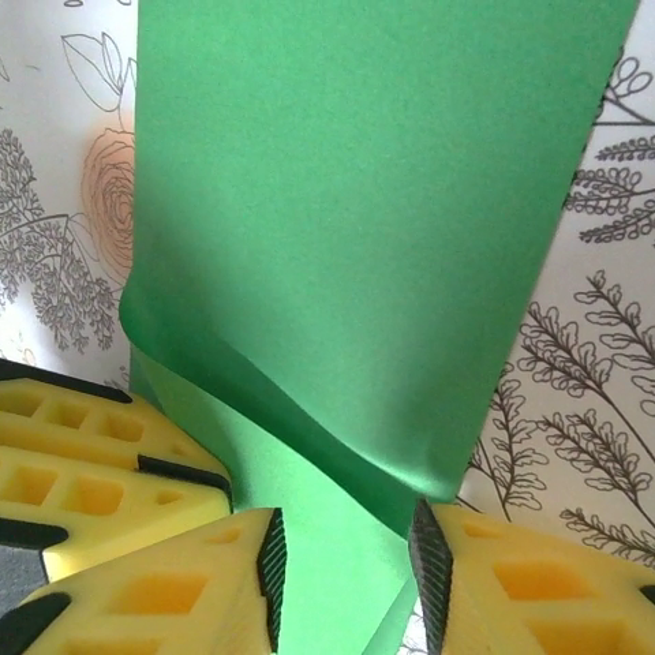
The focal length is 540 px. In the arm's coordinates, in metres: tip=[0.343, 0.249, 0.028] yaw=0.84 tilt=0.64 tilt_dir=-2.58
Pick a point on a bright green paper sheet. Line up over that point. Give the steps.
Bright green paper sheet: pixel (355, 167)
Spot straight below the gripper: (395, 489)
Error right in the picture ~ -0.008 m
Error up in the picture ~ 0.061 m
Picture right, in the arm's axes = (cos(yaw), sin(yaw)) = (cos(0.84), sin(0.84)) = (0.667, 0.745)
Picture up, in the arm's axes = (-sin(yaw), cos(yaw)) = (-0.745, 0.667)
Move = error right * picture right + error up * picture up = -0.008 * (0.667, 0.745) + 0.061 * (-0.745, 0.667) = (-0.051, 0.035) m
Goal = tip + move = (0.343, 0.249) + (-0.051, 0.035) = (0.292, 0.284) m
Length of the move = sqrt((-0.051)**2 + 0.035**2) = 0.062 m
Lined up before the move (within 0.02 m)? 0.062 >= 0.02, so no
